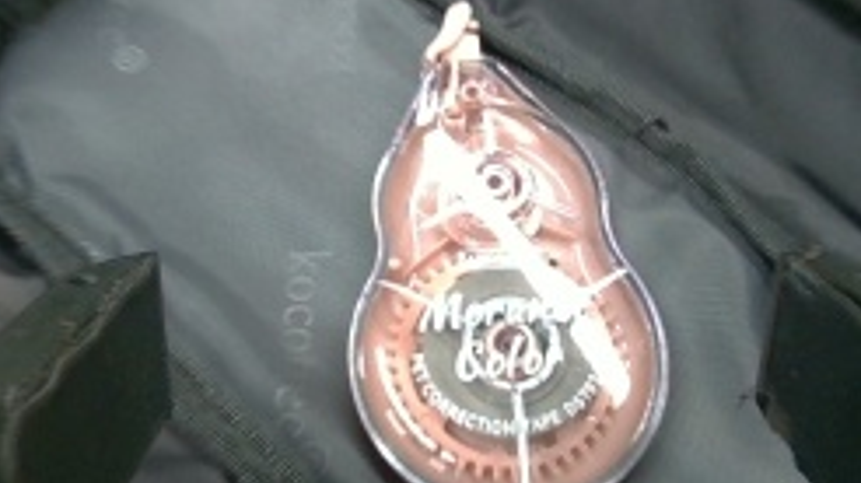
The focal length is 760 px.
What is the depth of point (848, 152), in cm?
12.8
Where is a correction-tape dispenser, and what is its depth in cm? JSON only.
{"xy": [505, 330], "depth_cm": 13.6}
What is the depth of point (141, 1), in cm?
16.8
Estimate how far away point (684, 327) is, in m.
0.14
